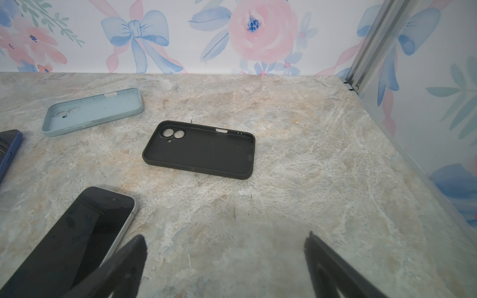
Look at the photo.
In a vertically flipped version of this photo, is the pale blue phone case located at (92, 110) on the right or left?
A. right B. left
B. left
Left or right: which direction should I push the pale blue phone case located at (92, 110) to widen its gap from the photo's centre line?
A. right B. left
B. left
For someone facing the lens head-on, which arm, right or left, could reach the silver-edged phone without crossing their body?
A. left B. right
B. right
